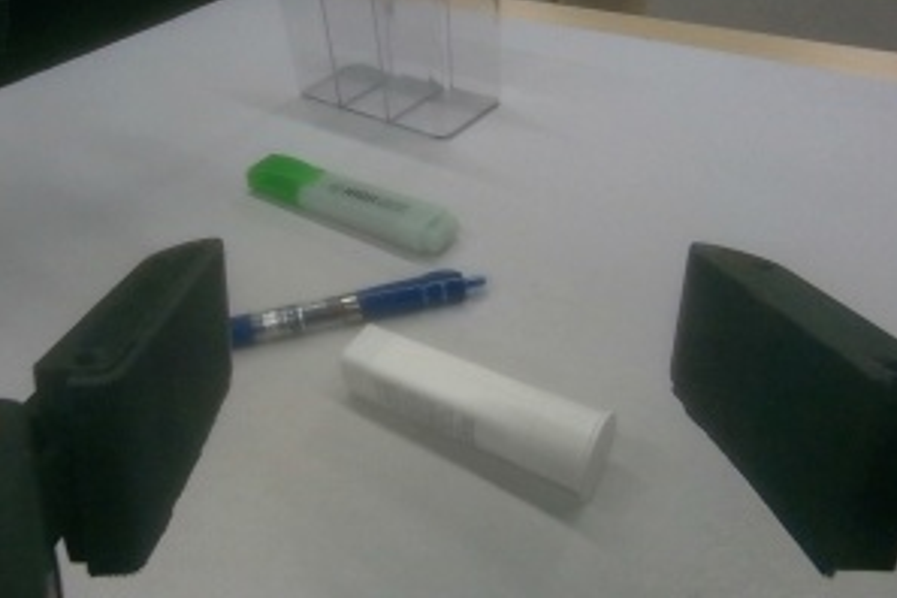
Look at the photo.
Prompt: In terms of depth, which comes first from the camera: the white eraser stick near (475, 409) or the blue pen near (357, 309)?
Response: The white eraser stick.

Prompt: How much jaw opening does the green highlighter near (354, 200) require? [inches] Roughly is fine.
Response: 1 inch.

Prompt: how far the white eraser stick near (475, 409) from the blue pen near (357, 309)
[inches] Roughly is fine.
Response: 3 inches.

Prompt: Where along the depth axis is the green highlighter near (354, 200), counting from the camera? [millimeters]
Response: 310 millimeters.

